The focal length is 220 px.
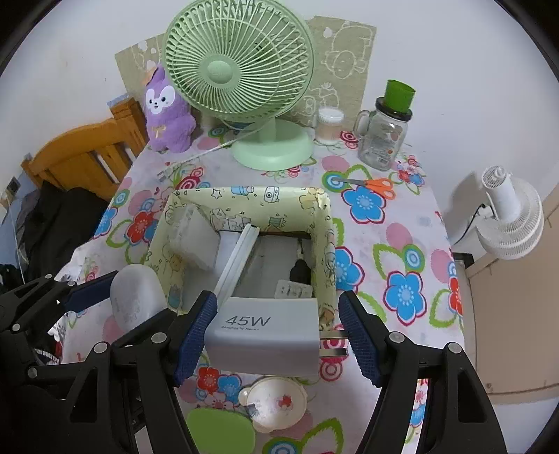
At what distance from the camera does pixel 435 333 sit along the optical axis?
0.239 meters

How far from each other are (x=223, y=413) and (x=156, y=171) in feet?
1.566

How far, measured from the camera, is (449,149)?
0.444 metres

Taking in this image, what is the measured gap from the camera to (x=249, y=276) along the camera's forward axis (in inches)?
11.38

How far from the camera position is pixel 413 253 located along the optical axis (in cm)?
30.7

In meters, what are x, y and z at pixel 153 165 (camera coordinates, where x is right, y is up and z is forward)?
(-0.297, 0.176, 0.430)

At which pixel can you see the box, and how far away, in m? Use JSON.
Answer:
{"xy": [245, 194], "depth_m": 0.246}

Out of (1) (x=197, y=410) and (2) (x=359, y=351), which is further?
(1) (x=197, y=410)

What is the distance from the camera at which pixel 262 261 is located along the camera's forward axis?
298 mm

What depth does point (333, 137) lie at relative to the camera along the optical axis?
42.4 cm

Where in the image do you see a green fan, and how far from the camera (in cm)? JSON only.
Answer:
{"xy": [241, 70], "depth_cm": 19.4}

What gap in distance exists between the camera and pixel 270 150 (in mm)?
399

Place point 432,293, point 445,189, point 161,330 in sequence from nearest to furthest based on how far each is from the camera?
point 161,330 → point 432,293 → point 445,189

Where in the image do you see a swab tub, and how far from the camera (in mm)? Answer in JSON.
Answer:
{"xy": [328, 126], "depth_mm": 395}

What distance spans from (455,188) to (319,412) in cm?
79.7

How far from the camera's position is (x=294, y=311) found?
10.7 centimetres

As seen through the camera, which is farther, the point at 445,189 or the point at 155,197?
the point at 445,189

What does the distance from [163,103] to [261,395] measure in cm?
54.9

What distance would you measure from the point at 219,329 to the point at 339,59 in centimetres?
50.0

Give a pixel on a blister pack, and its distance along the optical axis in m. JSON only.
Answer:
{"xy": [292, 290], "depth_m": 0.232}

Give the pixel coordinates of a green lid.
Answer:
(220, 433)

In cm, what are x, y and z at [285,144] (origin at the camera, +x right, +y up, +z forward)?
(1.5, 19.3, 40.7)

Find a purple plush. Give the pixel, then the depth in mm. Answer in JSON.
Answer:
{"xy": [168, 112], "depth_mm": 359}
